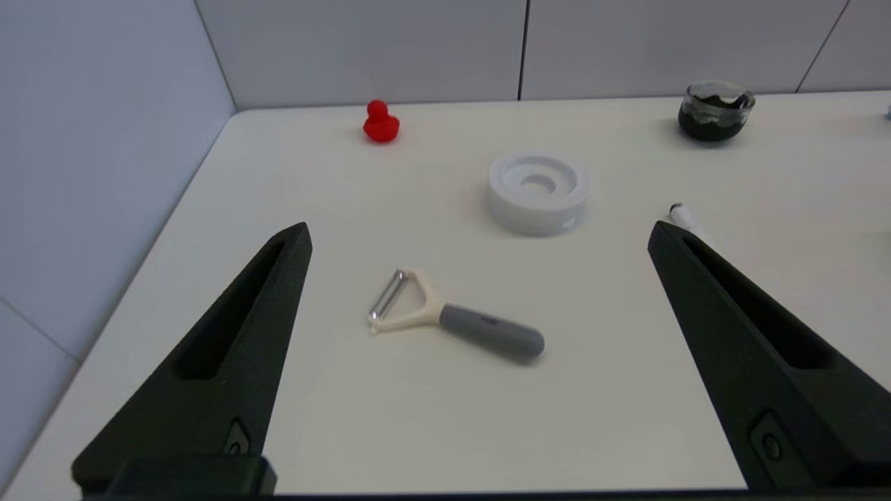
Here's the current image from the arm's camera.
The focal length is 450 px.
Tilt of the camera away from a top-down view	45°
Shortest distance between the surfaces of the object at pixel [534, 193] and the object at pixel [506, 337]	11 cm
